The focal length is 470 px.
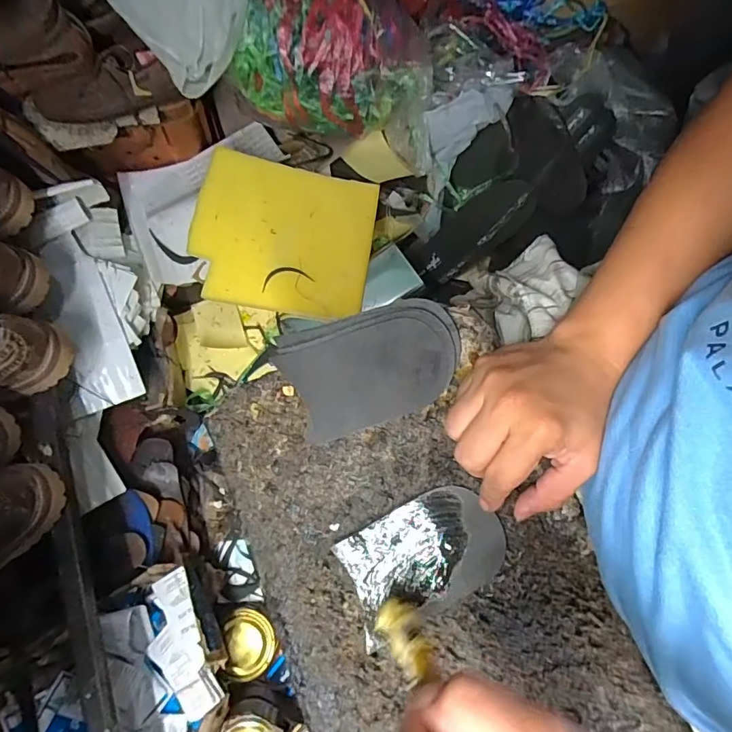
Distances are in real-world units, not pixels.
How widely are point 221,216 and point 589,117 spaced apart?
0.64m

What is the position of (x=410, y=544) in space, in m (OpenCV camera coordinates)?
(0.033, 0.132, 0.348)

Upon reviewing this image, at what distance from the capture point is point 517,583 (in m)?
0.34

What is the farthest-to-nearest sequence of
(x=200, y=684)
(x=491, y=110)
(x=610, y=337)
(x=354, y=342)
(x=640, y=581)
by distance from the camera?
(x=491, y=110) → (x=200, y=684) → (x=354, y=342) → (x=610, y=337) → (x=640, y=581)

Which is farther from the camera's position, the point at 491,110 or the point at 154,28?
the point at 491,110

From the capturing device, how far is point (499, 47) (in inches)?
29.96

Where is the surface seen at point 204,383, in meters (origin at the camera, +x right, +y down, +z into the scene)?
(-0.297, 0.033, 0.864)

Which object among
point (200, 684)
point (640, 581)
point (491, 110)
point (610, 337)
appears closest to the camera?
point (640, 581)

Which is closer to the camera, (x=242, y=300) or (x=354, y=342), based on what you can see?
(x=354, y=342)

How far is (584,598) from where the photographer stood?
0.33m

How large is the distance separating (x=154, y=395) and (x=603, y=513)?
0.68 meters

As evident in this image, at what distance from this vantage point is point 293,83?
2.187 feet

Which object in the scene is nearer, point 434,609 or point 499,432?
point 499,432

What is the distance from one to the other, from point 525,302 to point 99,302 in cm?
60.3

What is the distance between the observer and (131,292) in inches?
27.78

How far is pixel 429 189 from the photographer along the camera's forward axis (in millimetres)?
817

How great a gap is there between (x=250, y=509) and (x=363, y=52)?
62.4cm

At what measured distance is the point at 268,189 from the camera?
734 millimetres

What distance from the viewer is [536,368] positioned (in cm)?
31.3

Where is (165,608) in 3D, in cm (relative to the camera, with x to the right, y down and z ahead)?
(-28.9, 35.0, 67.9)

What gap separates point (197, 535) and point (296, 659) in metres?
0.48

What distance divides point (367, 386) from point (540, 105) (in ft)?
2.24

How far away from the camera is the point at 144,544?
2.305 feet
